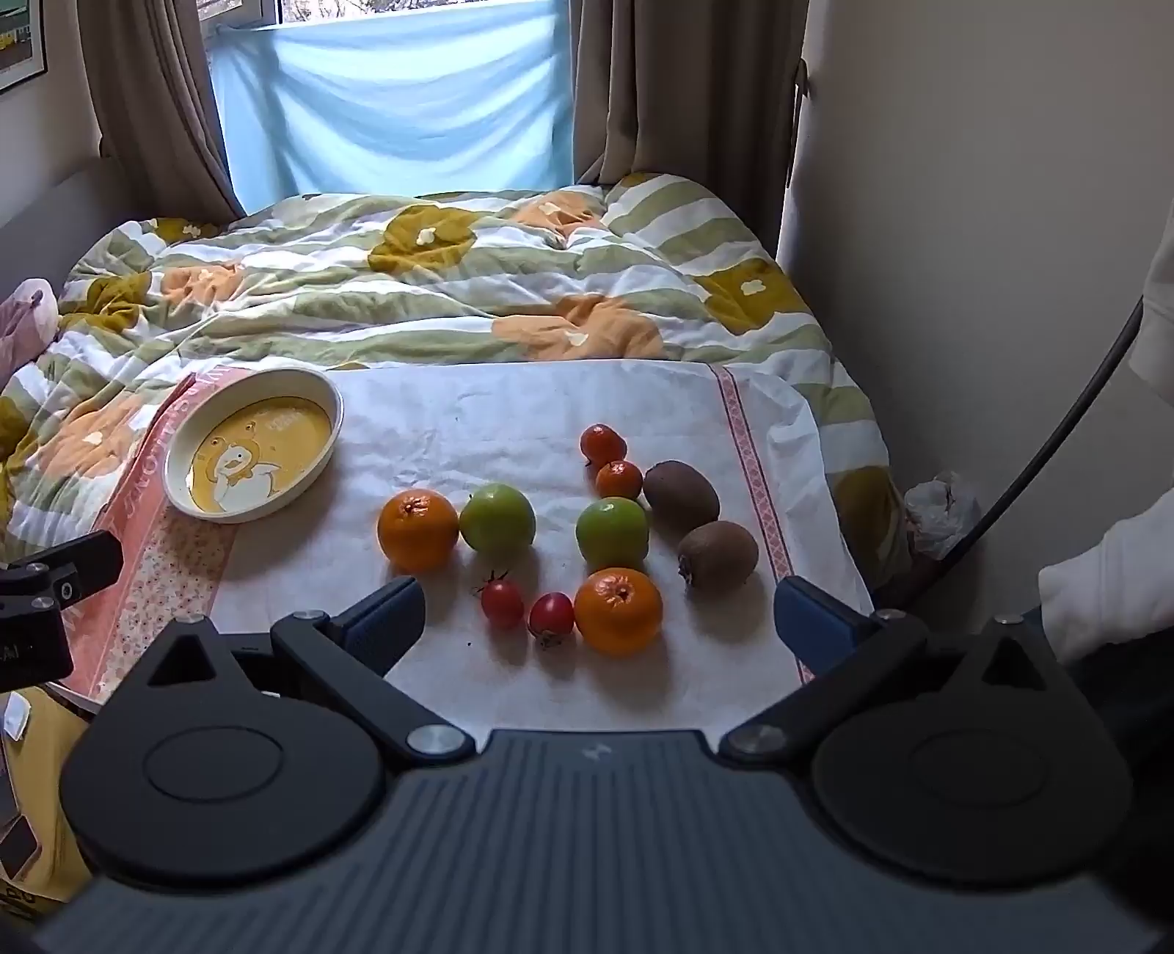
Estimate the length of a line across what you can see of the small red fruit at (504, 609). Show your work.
Real size ≈ 3.5 cm
Opposite edges: (494, 579), (510, 627)
Size in pixels = √((510 - 494)² + (627 - 579)²) = 51 px
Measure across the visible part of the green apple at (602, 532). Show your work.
Real size ≈ 5.0 cm
Opposite edges: (576, 534), (648, 531)
Size in pixels = √((648 - 576)² + (534 - 531)²) = 72 px
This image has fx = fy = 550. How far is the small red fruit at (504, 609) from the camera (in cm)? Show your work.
Depth = focal length · real size / size in pixels = 550 · 3.5 / 51 = 37.7 cm
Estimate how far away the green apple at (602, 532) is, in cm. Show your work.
Depth = focal length · real size / size in pixels = 550 · 5.0 / 72 = 38.2 cm
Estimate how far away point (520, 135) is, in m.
1.441
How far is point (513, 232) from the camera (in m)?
1.044
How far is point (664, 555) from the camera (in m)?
0.408
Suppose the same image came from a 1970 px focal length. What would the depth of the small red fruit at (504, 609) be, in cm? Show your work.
Depth = focal length · real size / size in pixels = 1970 · 3.5 / 51 = 135.2 cm
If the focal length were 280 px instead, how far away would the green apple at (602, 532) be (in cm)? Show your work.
Depth = focal length · real size / size in pixels = 280 · 5.0 / 72 = 19.4 cm
